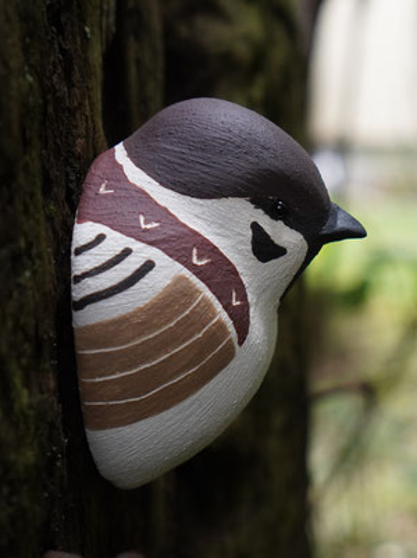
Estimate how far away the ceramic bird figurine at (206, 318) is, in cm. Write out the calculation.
Opposite edges: (304, 149), (91, 458)
True span ≈ 7.6 cm
Span in the image = sqrt((304 - 91)^2 + (458 - 149)^2) = 375 px
Focal length ≈ 1920 px
Depth = focal length * true span / span in the image = 1920 * 7.6 / 375 = 38.9 cm
